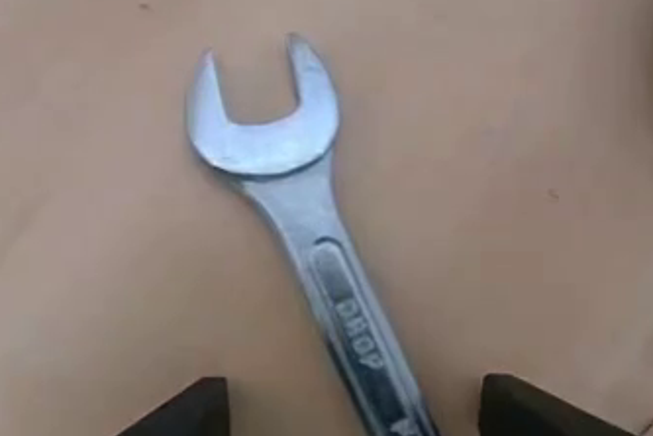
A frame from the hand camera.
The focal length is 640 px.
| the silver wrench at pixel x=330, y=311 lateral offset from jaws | 5 millimetres left |
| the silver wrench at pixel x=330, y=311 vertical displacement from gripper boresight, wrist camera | 17 millimetres up |
